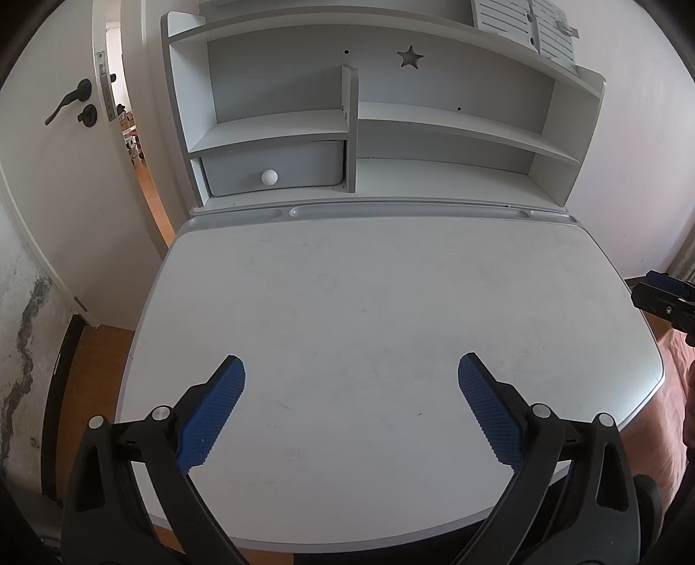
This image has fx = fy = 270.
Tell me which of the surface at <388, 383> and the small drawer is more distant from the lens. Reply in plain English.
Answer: Of the surface at <388, 383> and the small drawer, the camera is farther from the small drawer.
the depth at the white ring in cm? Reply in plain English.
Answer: I can't answer that: there isn't a white ring in the photo.
